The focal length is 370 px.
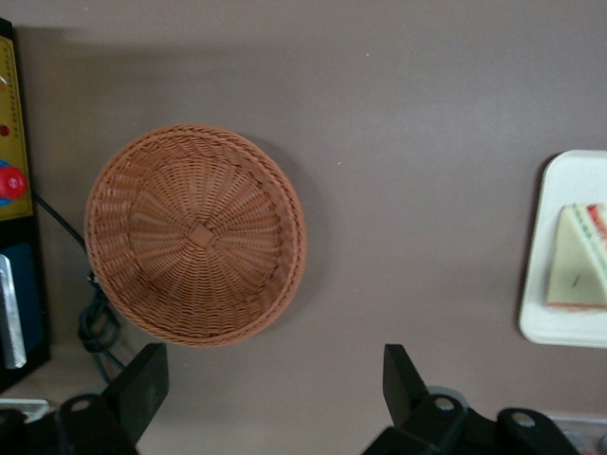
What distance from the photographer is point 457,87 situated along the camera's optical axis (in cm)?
47.0

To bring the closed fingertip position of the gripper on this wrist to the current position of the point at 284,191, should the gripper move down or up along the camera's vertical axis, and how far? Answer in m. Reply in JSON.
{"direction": "up", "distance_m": 0.102}

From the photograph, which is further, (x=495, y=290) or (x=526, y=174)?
(x=495, y=290)

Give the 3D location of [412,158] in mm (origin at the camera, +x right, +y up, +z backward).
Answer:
(141, 98, -489)

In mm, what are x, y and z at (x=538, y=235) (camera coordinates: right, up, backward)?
(313, -4, -493)

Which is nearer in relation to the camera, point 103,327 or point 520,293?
point 520,293

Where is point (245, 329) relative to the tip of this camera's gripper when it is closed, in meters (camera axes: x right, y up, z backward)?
(-0.069, -0.077, -0.326)

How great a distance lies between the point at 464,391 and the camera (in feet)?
1.792

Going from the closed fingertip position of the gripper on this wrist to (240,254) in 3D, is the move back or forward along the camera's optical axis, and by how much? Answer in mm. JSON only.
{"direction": "forward", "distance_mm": 352}

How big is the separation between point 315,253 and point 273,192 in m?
0.106

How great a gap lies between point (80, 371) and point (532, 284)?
69.4 cm

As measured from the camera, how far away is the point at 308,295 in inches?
21.00

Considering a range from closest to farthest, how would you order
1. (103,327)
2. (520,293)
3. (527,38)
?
(527,38) → (520,293) → (103,327)

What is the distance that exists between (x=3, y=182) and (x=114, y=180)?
126 mm

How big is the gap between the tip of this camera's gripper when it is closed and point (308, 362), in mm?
416

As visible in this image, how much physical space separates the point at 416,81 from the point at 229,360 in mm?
478

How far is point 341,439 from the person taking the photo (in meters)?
0.575

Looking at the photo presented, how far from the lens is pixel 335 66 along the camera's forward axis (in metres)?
0.475

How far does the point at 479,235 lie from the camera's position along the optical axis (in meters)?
0.502

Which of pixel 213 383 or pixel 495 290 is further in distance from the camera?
pixel 213 383

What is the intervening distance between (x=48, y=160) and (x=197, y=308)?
0.300 metres

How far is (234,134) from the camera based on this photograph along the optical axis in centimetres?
44.5

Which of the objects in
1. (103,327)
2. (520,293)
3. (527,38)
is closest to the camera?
(527,38)

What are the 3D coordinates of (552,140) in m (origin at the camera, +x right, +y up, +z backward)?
(0.319, 0.119, -0.474)

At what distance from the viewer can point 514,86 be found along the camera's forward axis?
0.465 m

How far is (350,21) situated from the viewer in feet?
1.522

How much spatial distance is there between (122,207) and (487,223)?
49.9cm
